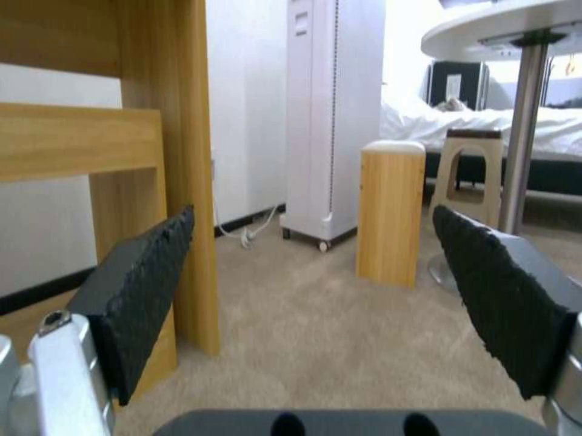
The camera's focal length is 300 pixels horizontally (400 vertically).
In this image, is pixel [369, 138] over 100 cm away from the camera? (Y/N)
Y
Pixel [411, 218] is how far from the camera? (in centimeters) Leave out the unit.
111.1
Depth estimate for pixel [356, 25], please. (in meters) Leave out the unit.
1.389
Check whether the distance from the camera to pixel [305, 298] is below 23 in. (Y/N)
N
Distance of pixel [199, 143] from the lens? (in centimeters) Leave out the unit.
69.7
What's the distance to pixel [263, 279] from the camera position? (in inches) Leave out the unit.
48.0
